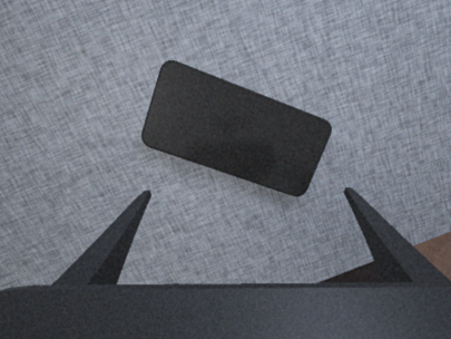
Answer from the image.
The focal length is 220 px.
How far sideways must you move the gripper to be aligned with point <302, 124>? Right by 5.1 cm
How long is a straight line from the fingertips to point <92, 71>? 17.6 cm
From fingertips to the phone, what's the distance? 9.6 cm
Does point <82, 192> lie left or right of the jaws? Left
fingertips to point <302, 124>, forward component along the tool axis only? 10.0 cm
